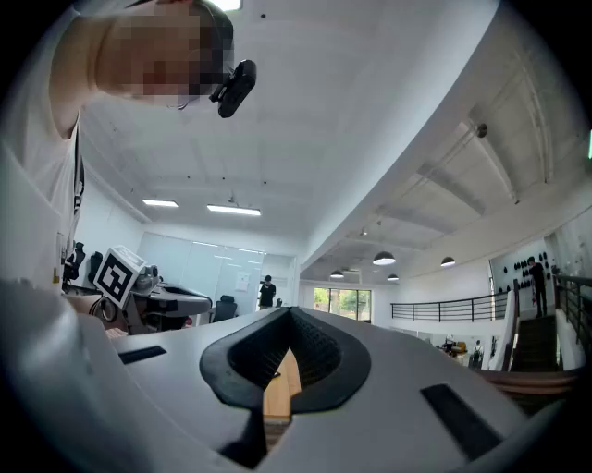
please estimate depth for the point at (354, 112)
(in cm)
138.7 cm
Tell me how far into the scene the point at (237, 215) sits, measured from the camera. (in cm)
385.6 cm
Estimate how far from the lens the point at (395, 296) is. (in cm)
622.9 cm
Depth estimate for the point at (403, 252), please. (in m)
5.357 m
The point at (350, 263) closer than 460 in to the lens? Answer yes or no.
Yes
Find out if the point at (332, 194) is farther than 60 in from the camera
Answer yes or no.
Yes
